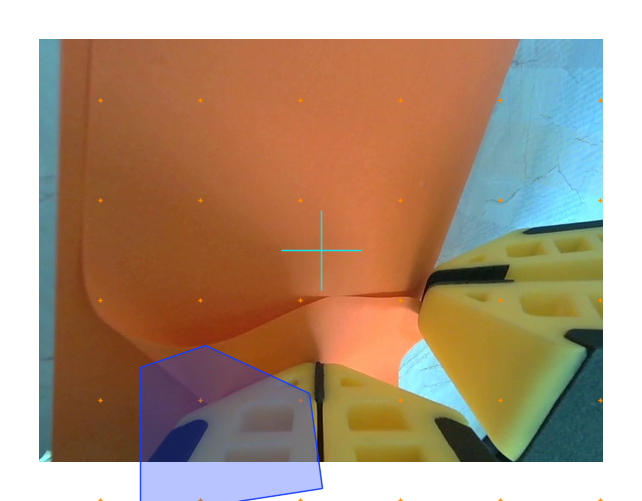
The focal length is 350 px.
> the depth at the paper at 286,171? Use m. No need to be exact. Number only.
0.06
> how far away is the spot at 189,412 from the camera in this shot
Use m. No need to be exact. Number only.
0.07
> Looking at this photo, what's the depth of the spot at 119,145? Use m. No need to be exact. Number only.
0.04
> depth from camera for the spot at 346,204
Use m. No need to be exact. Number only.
0.08
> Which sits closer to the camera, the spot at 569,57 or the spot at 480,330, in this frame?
spot at 480,330
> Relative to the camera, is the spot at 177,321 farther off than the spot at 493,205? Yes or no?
No.
